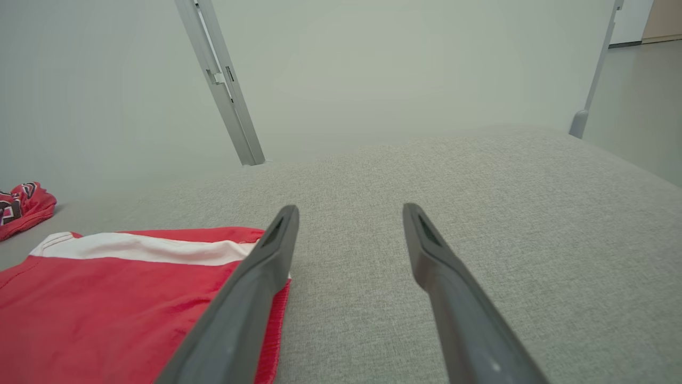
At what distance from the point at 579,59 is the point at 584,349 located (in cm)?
83.4

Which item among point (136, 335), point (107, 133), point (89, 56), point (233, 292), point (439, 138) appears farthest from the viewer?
point (107, 133)

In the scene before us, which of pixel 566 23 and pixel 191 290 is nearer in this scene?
pixel 191 290

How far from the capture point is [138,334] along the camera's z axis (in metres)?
0.19

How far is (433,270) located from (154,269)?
26.9 cm

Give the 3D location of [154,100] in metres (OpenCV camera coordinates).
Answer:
(-0.482, -0.236, 0.668)

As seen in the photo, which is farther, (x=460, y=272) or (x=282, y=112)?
(x=282, y=112)

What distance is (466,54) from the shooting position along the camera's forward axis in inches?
25.56

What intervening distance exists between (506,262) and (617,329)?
7.4 centimetres

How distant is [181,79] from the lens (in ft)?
2.12

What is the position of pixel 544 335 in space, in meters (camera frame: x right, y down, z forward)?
(0.130, 0.092, 0.162)

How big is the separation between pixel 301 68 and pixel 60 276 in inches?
23.06

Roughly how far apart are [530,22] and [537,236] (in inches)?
26.08

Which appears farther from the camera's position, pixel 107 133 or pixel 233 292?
pixel 107 133

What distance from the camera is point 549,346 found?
15.7 cm

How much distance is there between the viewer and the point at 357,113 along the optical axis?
71.3cm

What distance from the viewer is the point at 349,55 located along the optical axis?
63.8 centimetres

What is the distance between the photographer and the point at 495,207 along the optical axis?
264mm

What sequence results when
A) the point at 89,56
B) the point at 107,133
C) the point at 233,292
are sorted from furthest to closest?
the point at 107,133 > the point at 89,56 > the point at 233,292

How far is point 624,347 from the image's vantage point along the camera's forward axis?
0.15m

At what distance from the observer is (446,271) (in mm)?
76

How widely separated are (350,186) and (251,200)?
0.426ft

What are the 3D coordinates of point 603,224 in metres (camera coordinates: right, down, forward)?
(0.234, 0.030, 0.225)
